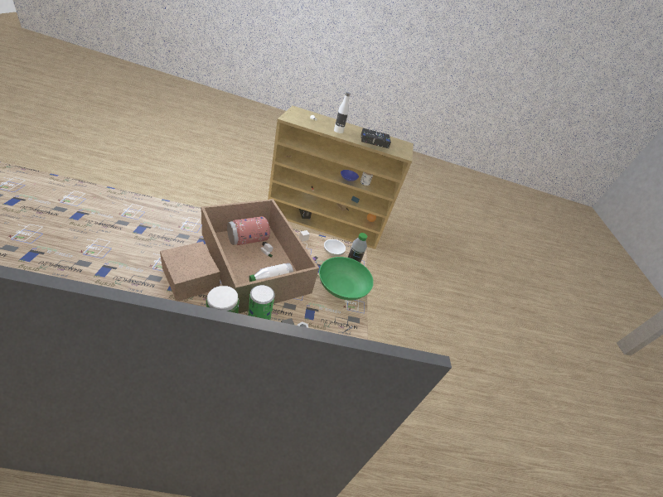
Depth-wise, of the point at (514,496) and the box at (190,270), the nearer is the box at (190,270).
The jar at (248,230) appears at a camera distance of 1145 mm.
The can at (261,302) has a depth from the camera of 876 mm.
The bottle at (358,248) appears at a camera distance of 1178 mm.
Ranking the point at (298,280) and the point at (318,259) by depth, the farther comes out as the point at (318,259).
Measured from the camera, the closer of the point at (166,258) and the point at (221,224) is the point at (166,258).
